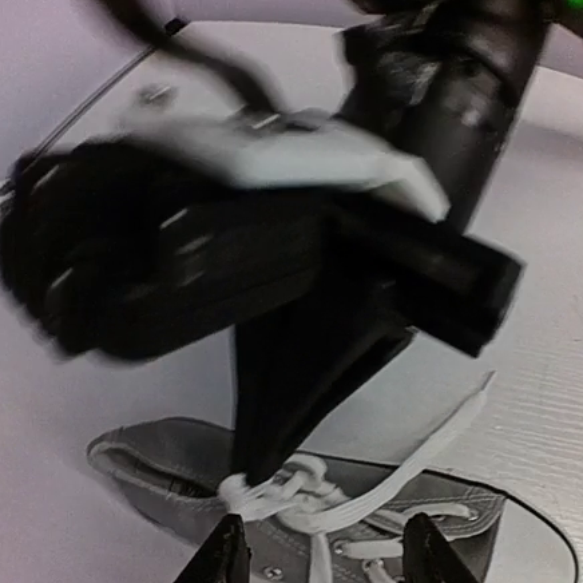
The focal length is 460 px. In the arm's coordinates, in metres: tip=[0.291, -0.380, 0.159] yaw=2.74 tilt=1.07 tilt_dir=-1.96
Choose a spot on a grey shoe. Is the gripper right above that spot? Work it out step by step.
Grey shoe: at (169, 464)
Where the gripper would land: (338, 556)
Error right in the picture: about -0.083 m
Error up in the picture: about 0.041 m
Picture right, in the arm's axes = (cos(yaw), sin(yaw)) = (cos(2.74), sin(2.74)) = (-0.920, 0.391)
Picture up, in the arm's axes = (-sin(yaw), cos(yaw)) = (-0.391, -0.920)
Move = error right * picture right + error up * picture up = -0.083 * (-0.920, 0.391) + 0.041 * (-0.391, -0.920) = (0.060, -0.070) m
Target = tip + move = (0.291, -0.380) + (0.060, -0.070) = (0.351, -0.450) m
Distance to move = sqrt(0.060^2 + (-0.070)^2) = 0.092 m
Lined up (within 0.02 m)? 0.092 >= 0.02, so no
